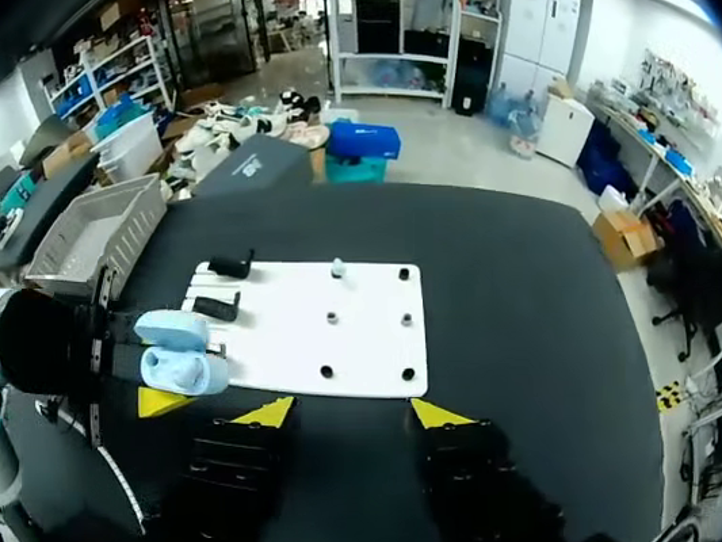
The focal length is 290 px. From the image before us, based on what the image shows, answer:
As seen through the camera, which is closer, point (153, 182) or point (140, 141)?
point (153, 182)

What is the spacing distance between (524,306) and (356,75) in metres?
3.15

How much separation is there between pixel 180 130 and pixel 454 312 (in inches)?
100.51

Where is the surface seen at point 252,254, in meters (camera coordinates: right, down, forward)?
(-0.128, -0.021, 0.322)

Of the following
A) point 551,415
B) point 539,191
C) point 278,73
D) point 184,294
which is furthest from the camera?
point 278,73

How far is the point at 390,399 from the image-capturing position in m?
0.26

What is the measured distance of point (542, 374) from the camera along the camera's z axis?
26.6 centimetres

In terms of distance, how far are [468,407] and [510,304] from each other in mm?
144

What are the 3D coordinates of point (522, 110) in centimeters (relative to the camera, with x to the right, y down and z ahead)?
(136.3, -138.8, 186.7)

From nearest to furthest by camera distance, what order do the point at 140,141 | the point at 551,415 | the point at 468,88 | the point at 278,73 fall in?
1. the point at 551,415
2. the point at 140,141
3. the point at 468,88
4. the point at 278,73

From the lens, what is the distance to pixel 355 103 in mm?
2678

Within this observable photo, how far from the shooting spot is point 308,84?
3.19m

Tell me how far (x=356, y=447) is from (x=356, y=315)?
14.1 centimetres

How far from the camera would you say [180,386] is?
0.371ft

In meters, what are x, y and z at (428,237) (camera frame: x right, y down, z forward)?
(0.094, -0.047, 0.390)

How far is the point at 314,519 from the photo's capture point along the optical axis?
0.609 ft

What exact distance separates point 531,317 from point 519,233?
0.15 meters

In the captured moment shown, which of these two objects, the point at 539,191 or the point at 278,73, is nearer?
the point at 539,191

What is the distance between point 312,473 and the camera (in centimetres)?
21.4

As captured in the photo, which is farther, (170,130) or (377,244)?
(170,130)

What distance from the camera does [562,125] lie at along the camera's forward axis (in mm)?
1797

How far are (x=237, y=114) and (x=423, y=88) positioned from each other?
2383mm

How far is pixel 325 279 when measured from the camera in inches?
13.32
